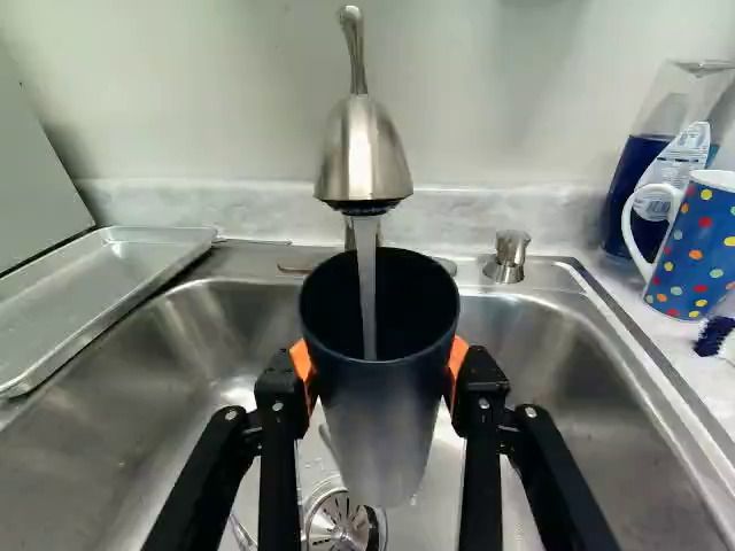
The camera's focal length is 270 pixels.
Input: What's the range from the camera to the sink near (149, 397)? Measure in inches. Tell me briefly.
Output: From the viewpoint of this photo, the sink near (149, 397) is 13.7 inches away.
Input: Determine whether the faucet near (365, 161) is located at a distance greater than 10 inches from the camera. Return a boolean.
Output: false
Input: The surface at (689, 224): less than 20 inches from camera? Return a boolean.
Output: true
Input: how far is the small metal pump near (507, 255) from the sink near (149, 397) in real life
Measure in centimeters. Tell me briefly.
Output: distance from the sink near (149, 397) to the small metal pump near (507, 255) is roughly 49.0 centimeters
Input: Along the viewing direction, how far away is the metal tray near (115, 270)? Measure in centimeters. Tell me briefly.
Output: The range from the camera to the metal tray near (115, 270) is 41.7 centimeters.
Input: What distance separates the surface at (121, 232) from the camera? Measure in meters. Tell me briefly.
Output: Looking through the camera, the surface at (121, 232) is about 0.480 meters away.
